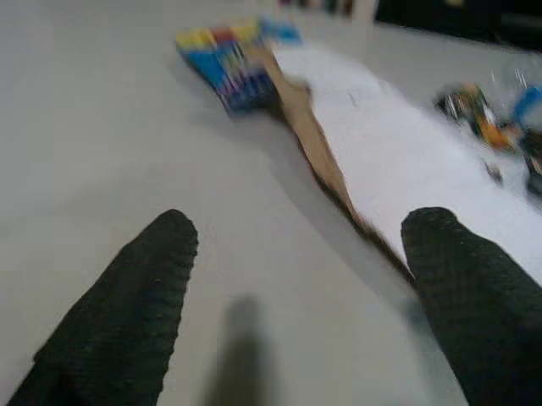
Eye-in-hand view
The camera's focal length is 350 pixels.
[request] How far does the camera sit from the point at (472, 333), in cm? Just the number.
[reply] 6.8
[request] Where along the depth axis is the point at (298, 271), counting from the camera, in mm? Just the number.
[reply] 155
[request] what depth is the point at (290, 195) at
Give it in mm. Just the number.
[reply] 193
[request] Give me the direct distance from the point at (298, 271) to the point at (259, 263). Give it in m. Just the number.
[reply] 0.018
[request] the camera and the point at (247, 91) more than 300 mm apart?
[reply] No
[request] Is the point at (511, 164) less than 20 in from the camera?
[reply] Yes
